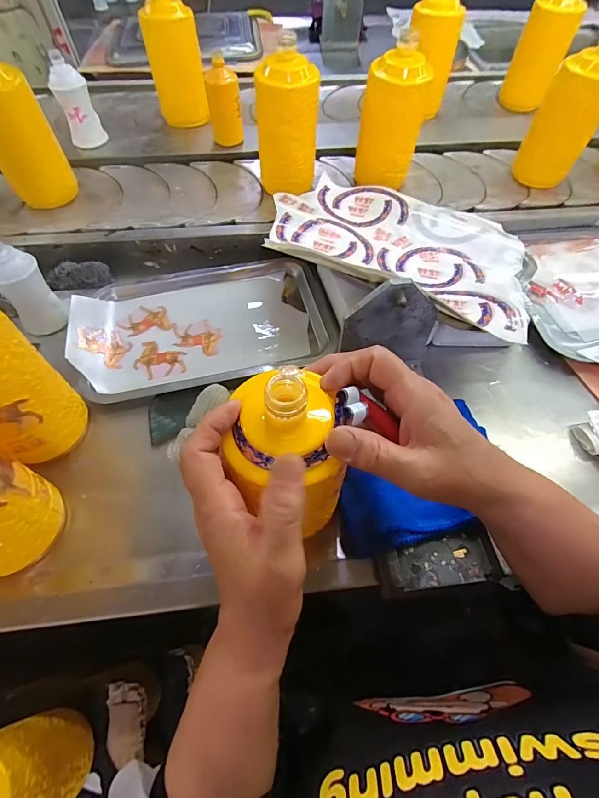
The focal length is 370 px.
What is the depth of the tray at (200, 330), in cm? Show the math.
Endpoints: (65, 356), (328, 304)
Physical size: about 35.2 cm
Size in pixels = sqrt((328 - 65)^2 + (356 - 304)^2) = 268 px
Depth = focal length * physical size / size in pixels = 370 * 35.2 / 268 = 48.6 cm
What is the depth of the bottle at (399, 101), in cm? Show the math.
Endpoints: (410, 31), (378, 185)
Physical size: about 23.8 cm
Size in pixels = sqrt((410 - 378)^2 + (185 - 31)^2) = 157 px
Depth = focal length * physical size / size in pixels = 370 * 23.8 / 157 = 56.1 cm
